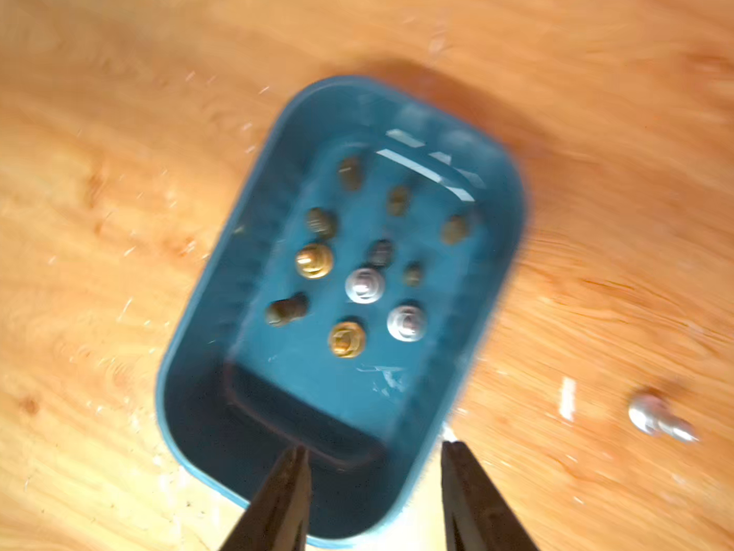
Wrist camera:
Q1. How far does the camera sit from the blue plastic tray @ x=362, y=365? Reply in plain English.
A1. Depth: 26.8 cm.

